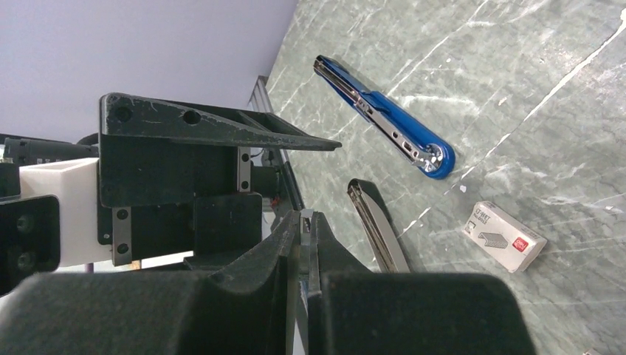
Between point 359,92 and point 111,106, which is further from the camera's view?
point 359,92

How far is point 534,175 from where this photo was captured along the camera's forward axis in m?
0.24

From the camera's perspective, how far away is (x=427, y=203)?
32.8cm

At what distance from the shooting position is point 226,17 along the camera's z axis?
64.8 centimetres

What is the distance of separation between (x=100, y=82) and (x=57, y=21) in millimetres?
129

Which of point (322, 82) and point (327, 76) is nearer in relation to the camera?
point (327, 76)

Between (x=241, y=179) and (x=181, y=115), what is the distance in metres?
0.06

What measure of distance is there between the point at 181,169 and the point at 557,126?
262 millimetres

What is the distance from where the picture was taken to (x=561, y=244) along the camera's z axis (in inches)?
8.88

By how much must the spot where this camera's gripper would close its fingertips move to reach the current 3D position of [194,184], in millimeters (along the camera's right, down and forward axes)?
(-70, -13, 47)

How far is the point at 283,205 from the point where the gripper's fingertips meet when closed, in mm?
461

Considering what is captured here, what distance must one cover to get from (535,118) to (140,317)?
0.29 m

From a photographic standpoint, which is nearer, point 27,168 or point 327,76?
point 27,168

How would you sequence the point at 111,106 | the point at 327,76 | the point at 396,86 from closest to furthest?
the point at 111,106, the point at 396,86, the point at 327,76

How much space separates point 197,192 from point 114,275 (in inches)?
6.78

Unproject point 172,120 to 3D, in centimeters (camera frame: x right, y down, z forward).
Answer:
(-7.7, -2.9, 16.7)

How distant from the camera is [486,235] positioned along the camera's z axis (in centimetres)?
25.5

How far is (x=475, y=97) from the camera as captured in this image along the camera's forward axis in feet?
0.95

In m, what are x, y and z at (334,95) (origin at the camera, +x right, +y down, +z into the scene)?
(0.025, -0.125, 0.495)

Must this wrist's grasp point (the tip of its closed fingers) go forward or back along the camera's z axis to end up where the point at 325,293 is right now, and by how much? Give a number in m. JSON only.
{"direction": "back", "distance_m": 0.117}

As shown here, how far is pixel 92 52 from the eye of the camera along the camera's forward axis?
0.62 metres

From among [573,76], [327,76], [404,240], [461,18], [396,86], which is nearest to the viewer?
[573,76]

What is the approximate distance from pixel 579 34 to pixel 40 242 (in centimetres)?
35.6

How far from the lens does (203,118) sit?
173 mm

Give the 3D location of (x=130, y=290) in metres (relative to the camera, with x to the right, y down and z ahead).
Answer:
(-0.019, 0.012, 0.032)

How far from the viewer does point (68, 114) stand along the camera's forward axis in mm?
694

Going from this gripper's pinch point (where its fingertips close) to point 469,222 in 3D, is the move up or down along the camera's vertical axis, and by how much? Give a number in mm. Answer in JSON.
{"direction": "down", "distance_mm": 21}
